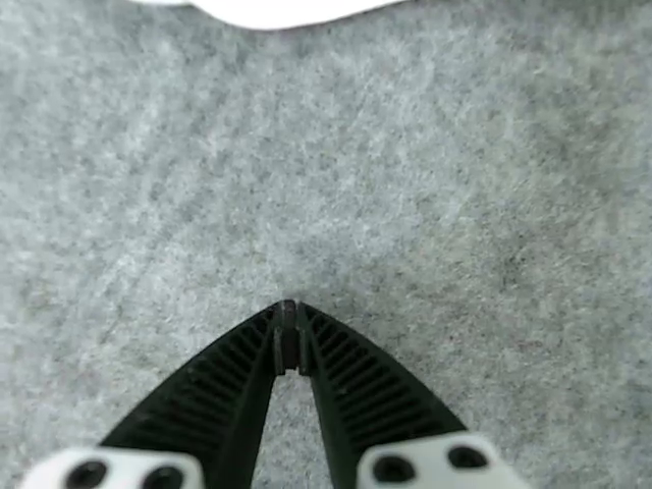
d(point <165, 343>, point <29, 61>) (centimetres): 7.6
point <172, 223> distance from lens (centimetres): 11.8
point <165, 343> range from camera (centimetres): 12.6
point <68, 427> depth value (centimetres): 13.1
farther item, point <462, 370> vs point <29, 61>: point <462, 370>
